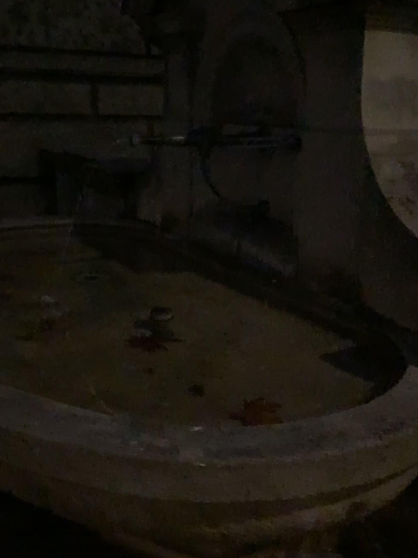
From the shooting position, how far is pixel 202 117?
3072mm

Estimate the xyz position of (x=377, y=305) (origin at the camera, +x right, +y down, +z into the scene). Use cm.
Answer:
(52, 8, 205)

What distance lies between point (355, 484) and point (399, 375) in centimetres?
62

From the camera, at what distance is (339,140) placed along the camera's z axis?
211 cm

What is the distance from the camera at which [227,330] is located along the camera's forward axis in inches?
123

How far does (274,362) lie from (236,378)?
14.9 inches

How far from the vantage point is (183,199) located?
11.0ft

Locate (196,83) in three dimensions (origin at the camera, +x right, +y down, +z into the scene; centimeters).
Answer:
(-6, -88, 305)

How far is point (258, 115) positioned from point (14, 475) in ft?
5.73

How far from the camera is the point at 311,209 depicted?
2.32 m

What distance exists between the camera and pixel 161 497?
4.28ft

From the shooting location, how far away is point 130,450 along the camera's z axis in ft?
4.26

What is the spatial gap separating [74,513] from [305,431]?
569 millimetres

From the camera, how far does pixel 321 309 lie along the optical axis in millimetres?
2314

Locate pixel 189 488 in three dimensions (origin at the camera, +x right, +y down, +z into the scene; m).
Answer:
(-0.04, 0.40, 1.27)

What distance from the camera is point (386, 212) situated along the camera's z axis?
1970 mm
